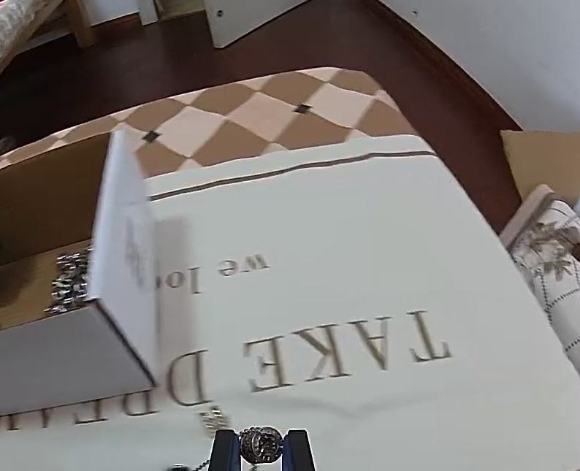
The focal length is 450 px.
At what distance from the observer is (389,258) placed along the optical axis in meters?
0.243

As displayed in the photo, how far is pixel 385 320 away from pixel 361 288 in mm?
22

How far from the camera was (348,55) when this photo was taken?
4.727ft

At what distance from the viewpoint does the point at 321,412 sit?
0.608 ft

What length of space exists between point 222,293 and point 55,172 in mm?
122

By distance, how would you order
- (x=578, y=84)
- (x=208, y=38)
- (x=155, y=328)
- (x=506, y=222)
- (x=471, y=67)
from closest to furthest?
(x=155, y=328), (x=578, y=84), (x=506, y=222), (x=471, y=67), (x=208, y=38)

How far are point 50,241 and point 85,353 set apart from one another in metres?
0.133

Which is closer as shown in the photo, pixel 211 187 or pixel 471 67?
pixel 211 187

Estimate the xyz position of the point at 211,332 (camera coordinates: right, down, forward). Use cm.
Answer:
(-3.9, 4.8, 21.8)

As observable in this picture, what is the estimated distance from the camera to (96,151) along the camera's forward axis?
234mm

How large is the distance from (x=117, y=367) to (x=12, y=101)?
187.7 cm

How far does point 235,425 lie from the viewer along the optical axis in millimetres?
183

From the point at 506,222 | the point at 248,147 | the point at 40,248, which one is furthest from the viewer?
the point at 506,222

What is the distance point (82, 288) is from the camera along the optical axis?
0.783 ft

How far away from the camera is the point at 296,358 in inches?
8.07

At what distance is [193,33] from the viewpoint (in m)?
1.740

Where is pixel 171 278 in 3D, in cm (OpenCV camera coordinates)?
(-6.6, 2.3, 24.5)

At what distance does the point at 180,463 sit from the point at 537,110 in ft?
3.358

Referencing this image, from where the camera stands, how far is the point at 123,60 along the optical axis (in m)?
1.634

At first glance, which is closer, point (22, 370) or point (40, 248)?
point (22, 370)

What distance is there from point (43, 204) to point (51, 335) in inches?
4.98

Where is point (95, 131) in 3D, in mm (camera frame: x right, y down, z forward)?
(-170, -100, 371)

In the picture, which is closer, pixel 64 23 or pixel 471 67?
pixel 471 67
